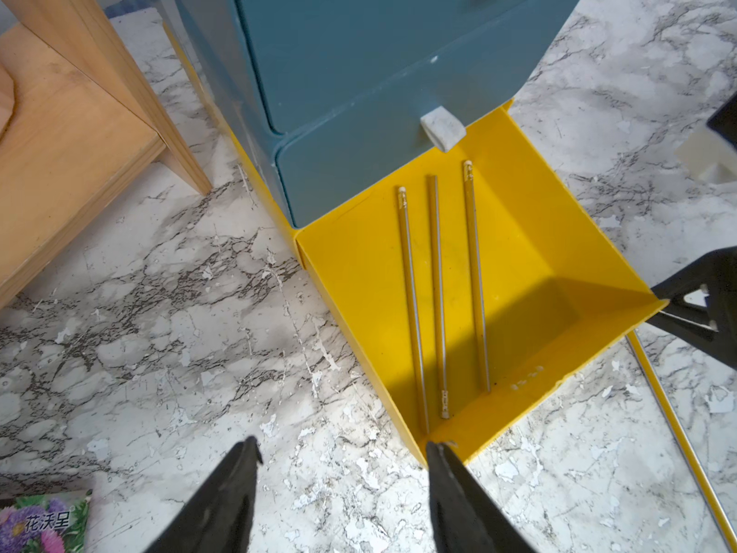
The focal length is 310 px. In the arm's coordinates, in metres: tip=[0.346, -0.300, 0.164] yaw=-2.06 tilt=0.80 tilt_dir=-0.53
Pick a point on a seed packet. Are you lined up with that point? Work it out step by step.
Seed packet: at (2, 522)
Spot straight below the gripper: (330, 421)
Offset right in the image ≈ -0.212 m
Offset up in the image ≈ -0.054 m
Image right, in the arm's axes = (cos(yaw), sin(yaw)) = (cos(-2.06), sin(-2.06)) = (-0.470, -0.883)
Image up, in the arm's axes = (-sin(yaw), cos(yaw)) = (0.883, -0.470)
Move = offset right · image right + offset up · image up = -0.212 · (-0.470, -0.883) + (-0.054) · (0.883, -0.470) = (0.052, 0.213) m
Target = tip + move = (0.346, -0.300) + (0.052, 0.213) = (0.398, -0.087) m
Length of the move = √(0.052² + 0.213²) = 0.219 m
Lined up (within 0.02 m)? 0.219 ≥ 0.02, so no
